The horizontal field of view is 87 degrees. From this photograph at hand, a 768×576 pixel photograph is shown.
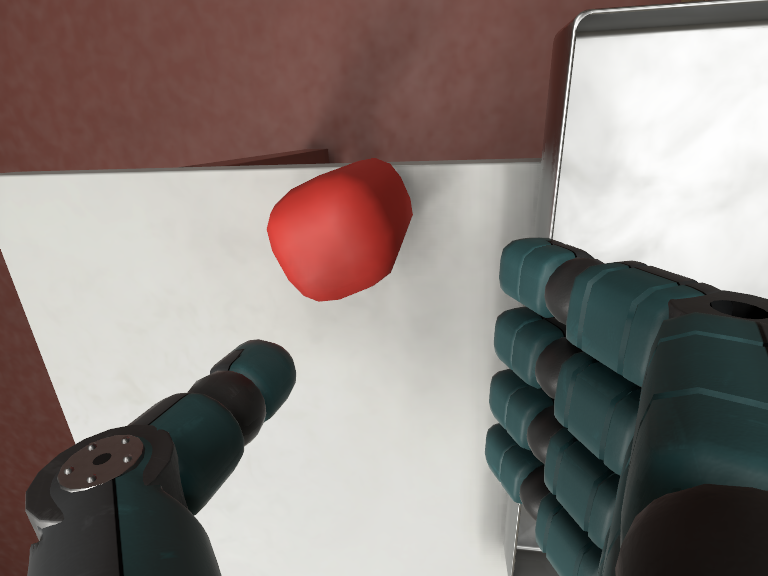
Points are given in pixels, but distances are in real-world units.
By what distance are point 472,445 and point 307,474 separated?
174 mm

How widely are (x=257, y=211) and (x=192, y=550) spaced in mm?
275

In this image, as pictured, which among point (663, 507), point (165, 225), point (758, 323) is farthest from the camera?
point (165, 225)

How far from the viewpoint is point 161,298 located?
0.370 metres

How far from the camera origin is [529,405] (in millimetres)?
152

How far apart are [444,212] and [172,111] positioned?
1150mm

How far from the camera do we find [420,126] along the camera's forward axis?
107.6cm

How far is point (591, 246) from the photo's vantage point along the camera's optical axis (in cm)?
29.8

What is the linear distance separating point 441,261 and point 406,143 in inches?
33.79

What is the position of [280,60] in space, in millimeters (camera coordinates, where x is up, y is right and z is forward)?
(595, -271, 1065)

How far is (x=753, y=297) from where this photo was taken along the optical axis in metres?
0.092

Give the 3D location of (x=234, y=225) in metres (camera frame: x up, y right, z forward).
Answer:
(0.051, -0.123, 0.334)

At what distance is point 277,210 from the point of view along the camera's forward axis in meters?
0.188

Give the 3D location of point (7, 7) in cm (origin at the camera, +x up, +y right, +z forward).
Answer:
(76.6, -102.8, 111.1)

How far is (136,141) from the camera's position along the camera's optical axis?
119.7 centimetres

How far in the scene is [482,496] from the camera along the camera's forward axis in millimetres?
401

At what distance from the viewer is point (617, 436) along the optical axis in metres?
0.107

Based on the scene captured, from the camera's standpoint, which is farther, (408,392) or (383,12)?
(383,12)

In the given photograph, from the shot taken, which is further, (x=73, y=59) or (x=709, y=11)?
(x=73, y=59)

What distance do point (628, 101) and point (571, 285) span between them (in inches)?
8.31

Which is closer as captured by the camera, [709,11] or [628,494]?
[628,494]

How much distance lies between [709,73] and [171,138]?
1.272 m

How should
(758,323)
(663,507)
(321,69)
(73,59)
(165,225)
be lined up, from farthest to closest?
1. (73,59)
2. (321,69)
3. (165,225)
4. (758,323)
5. (663,507)
